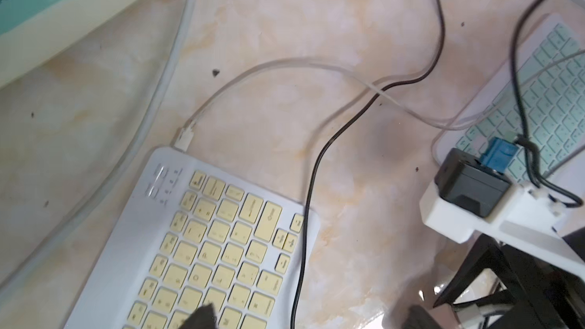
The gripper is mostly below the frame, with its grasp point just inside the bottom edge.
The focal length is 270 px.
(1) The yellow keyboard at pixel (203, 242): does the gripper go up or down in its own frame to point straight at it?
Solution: down
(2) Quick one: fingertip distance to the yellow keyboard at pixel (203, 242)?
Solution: 140mm
